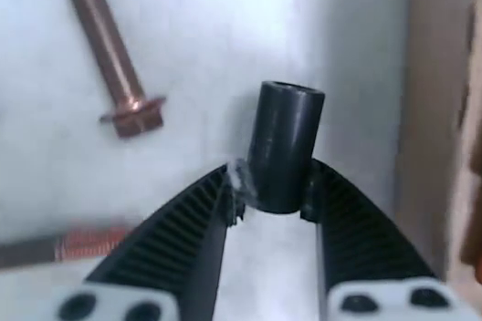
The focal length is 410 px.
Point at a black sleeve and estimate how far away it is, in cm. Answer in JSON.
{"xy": [285, 139], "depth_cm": 11.4}
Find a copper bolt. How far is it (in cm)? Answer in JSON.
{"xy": [99, 19], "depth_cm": 12.2}
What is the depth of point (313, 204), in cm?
11.4
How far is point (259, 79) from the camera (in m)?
0.133
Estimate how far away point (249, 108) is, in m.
0.135
